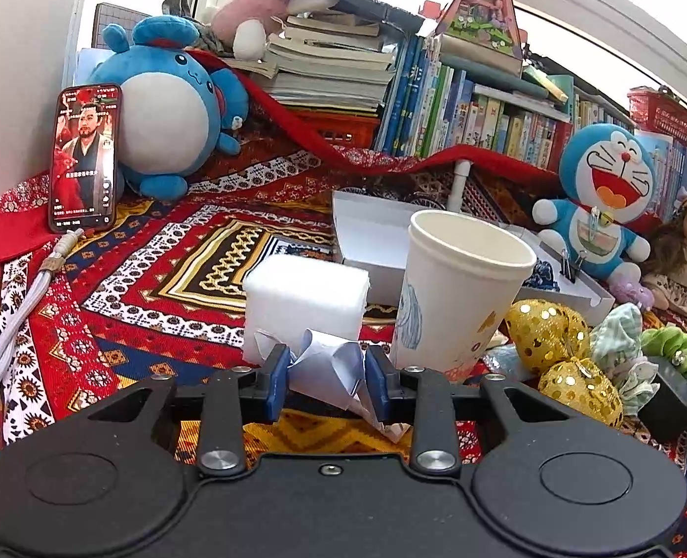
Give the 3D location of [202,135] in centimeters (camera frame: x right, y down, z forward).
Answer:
(-18.3, -18.5, 42.7)

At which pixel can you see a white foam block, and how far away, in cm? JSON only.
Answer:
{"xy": [306, 301], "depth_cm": 18.5}

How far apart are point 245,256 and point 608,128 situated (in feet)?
1.764

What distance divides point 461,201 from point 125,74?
54.9 centimetres

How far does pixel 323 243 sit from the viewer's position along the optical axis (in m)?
0.392

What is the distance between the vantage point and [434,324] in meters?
0.194

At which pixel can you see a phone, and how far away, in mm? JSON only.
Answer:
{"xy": [84, 156], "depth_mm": 300}

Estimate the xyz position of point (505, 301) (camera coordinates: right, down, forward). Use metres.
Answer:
(0.086, 0.013, 0.183)

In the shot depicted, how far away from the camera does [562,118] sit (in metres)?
0.547

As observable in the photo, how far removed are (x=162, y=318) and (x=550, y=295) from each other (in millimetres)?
319

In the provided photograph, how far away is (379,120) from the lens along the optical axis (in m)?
0.517

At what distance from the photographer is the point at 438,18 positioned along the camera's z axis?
563 mm

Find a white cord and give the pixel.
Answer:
(2, 348)

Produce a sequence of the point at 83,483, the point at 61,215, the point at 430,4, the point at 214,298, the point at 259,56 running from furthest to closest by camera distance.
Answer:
the point at 430,4 → the point at 259,56 → the point at 61,215 → the point at 214,298 → the point at 83,483

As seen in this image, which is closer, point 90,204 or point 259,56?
point 90,204

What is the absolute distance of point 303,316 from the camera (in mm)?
187

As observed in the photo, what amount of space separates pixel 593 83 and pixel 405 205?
68.5 centimetres

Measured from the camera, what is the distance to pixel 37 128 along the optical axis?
0.274 metres

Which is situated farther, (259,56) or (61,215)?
(259,56)

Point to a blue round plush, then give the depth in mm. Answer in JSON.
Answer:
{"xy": [165, 111], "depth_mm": 365}

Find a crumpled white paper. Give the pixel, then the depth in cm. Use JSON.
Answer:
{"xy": [333, 373], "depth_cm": 13.2}

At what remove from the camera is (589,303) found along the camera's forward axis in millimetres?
310

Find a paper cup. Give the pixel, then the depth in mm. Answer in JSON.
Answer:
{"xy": [456, 299], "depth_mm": 181}
